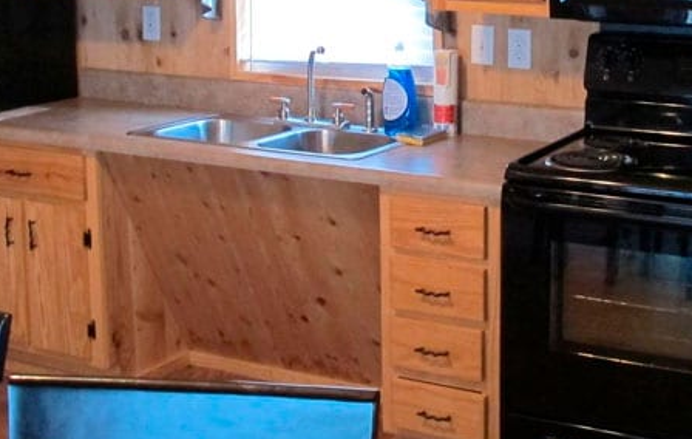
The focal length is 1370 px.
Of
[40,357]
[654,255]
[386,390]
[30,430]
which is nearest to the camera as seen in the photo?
[30,430]

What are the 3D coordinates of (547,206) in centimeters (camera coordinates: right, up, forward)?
(49, 3, 332)

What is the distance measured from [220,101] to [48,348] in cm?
94

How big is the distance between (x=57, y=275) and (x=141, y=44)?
861 millimetres

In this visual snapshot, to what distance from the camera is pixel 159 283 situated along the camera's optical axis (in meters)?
4.54

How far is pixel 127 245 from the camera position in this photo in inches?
172

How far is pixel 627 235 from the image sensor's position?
3.24 m

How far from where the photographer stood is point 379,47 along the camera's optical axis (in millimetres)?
4294

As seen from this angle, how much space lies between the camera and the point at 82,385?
1.67 meters

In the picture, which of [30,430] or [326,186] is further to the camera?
[326,186]

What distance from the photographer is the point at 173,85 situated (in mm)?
4667

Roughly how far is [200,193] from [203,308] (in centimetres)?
52

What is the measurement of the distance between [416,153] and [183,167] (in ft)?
2.40

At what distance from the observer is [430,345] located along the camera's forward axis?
366cm

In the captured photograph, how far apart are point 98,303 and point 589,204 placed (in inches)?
67.6

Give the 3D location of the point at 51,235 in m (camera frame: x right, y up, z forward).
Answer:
(-0.89, -0.04, 4.34)

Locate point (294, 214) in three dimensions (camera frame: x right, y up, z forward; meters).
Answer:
(-0.15, 0.02, 4.04)

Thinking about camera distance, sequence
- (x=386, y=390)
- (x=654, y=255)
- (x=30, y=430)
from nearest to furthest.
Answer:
(x=30, y=430), (x=654, y=255), (x=386, y=390)

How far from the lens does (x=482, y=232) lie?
11.5 feet

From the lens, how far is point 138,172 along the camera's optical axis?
13.9ft

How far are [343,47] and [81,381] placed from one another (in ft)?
9.12

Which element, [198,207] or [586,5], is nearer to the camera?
[586,5]
